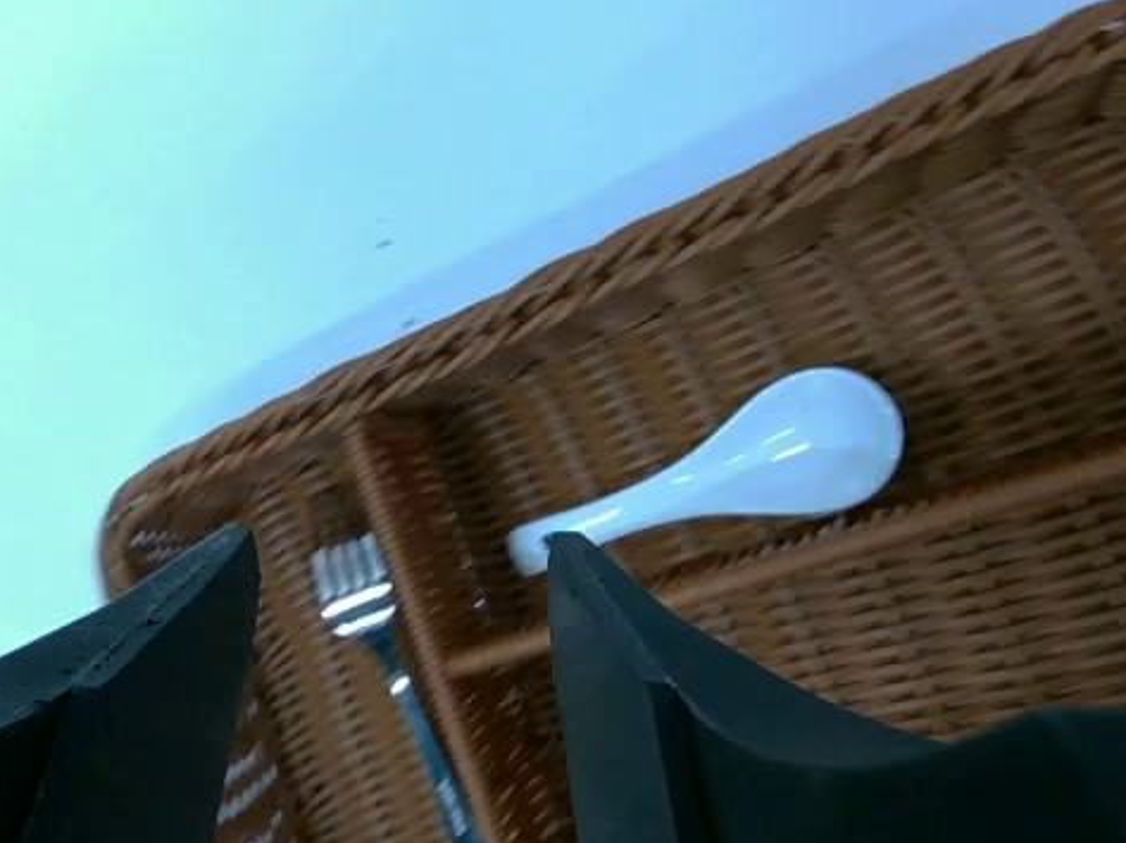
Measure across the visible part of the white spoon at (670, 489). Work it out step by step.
Real span ≈ 13.5 cm
Opposite edges: (507, 544), (898, 414)
Span in pixels = sqrt((898 - 507)^2 + (544 - 414)^2) = 412 px
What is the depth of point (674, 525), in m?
0.316
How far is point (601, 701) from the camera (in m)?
0.103
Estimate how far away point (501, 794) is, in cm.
29.7
